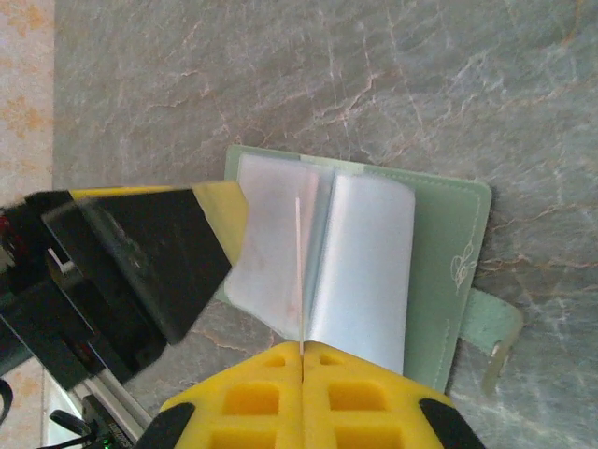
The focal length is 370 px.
the surface at (564, 83) depth (from camera)	12 cm
farther object (the surface at (62, 112) | the surface at (131, 412))	the surface at (62, 112)
estimated 3D distance, the surface at (62, 112) to the surface at (126, 247)	49 cm
excess range of the surface at (17, 133) relative to the surface at (126, 247)	41 cm
the surface at (410, 214) range from camera	16 cm
the surface at (422, 32) depth from viewpoint	16 cm
